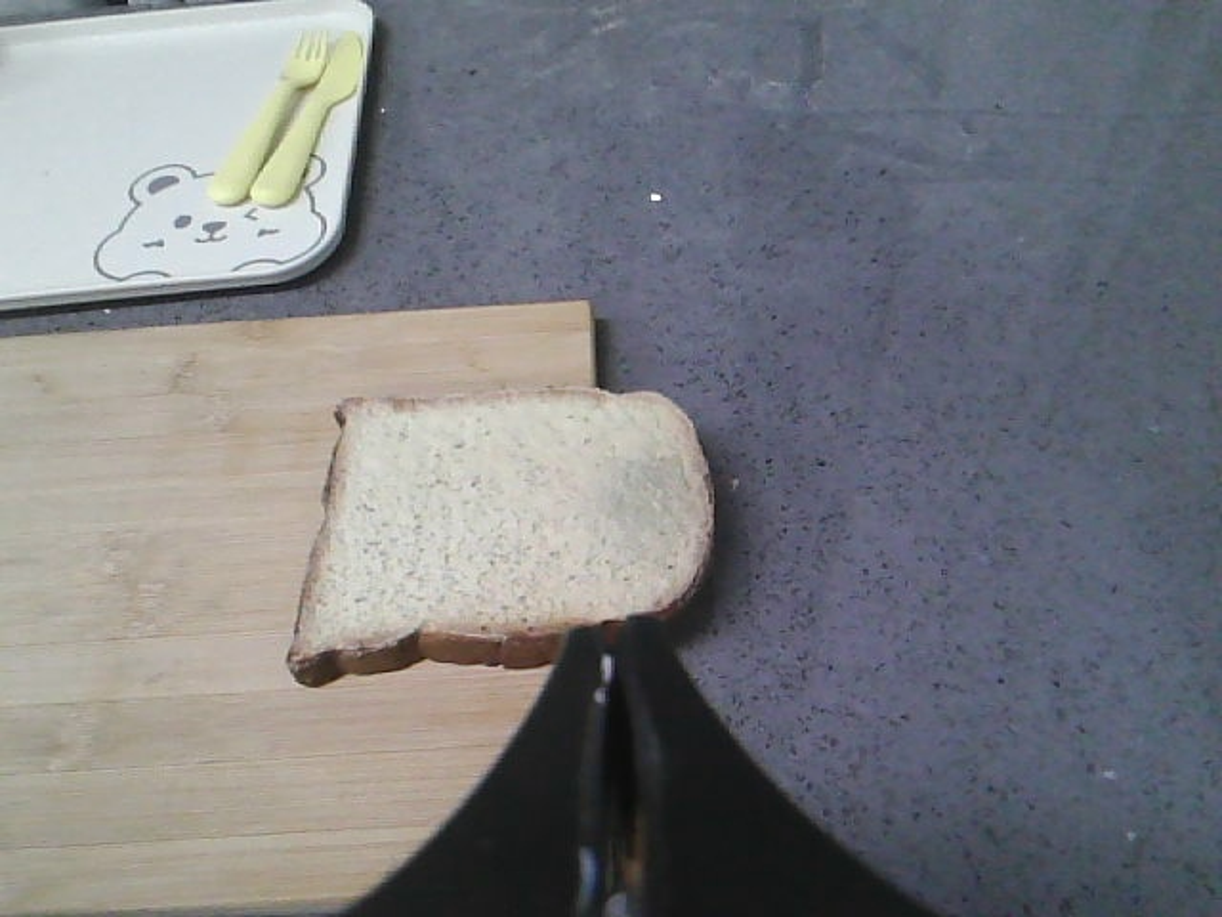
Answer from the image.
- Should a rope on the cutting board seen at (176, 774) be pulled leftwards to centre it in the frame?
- no
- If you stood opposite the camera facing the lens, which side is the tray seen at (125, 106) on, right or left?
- right
